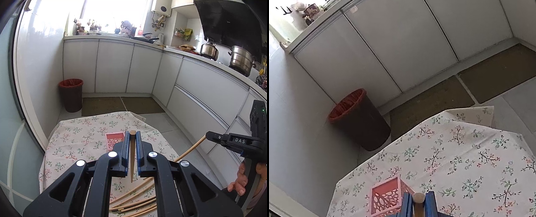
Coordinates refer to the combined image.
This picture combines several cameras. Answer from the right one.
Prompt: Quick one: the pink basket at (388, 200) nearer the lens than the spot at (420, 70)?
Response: yes

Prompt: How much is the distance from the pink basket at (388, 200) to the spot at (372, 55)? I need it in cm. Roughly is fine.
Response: 95

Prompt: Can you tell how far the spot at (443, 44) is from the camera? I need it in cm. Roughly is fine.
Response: 119

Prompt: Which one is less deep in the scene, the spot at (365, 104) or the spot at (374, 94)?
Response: spot at (365, 104)

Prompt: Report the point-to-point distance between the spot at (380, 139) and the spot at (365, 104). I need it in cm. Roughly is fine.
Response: 23

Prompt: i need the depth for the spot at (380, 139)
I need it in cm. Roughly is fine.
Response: 120

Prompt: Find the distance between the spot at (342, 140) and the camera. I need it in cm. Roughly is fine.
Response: 120

